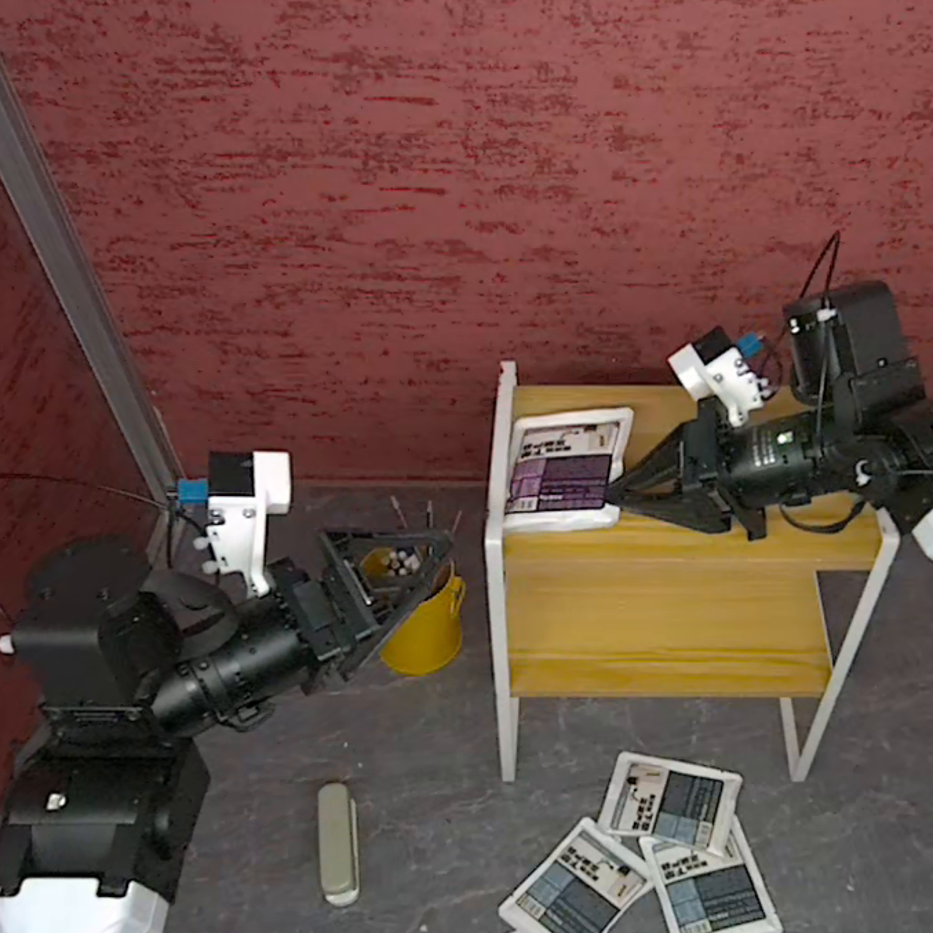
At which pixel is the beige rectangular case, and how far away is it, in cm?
(341, 824), 91.2 cm
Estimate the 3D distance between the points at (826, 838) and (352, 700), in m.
0.498
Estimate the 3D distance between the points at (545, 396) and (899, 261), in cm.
43.0
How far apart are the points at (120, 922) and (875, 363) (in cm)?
49.8
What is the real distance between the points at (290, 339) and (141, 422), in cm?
22.1
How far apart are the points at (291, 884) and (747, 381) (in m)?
0.607
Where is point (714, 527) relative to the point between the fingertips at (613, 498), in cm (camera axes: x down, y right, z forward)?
2.3, 6.9, -3.6
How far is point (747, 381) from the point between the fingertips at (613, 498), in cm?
12.7
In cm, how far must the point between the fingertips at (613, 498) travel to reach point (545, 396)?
16.4
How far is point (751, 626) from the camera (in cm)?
90.1
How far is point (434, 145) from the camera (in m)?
0.928
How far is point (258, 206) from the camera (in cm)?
98.0
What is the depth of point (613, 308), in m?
1.066
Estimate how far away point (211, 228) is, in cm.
100.2
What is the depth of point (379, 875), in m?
0.921
